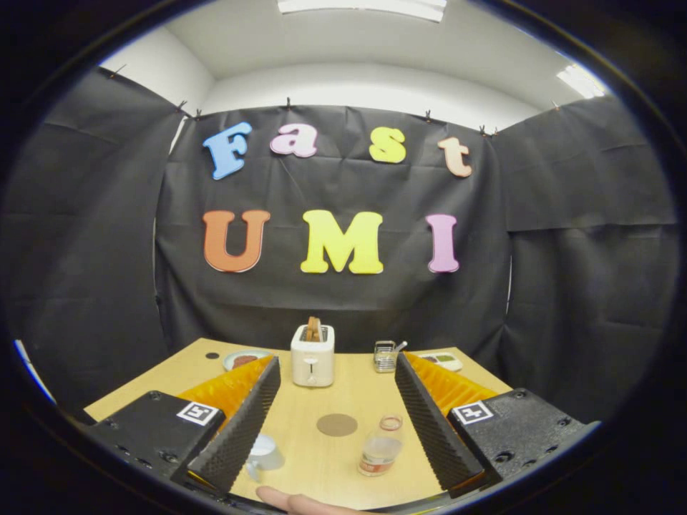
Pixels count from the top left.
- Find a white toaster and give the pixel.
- column 313, row 355
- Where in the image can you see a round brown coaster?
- column 337, row 425
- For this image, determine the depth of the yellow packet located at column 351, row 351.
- This image doesn't seem to have a yellow packet in it.
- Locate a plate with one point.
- column 230, row 363
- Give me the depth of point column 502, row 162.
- approximately 41.8 in
